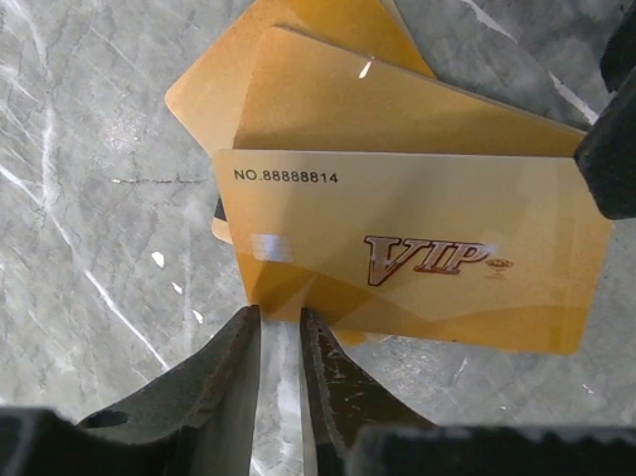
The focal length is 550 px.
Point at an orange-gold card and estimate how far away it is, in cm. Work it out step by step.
Pixel: (442, 247)
Edge pixels: (233, 244), (603, 257)
Size in the image = sqrt((603 - 233)^2 + (257 - 244)^2) = 370 px
Real size: about 9.1 cm
Distance = focal length * real size / size in the image = 550 * 9.1 / 370 = 13.5 cm
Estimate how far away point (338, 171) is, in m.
0.13
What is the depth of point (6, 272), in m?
0.17
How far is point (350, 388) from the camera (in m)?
0.09
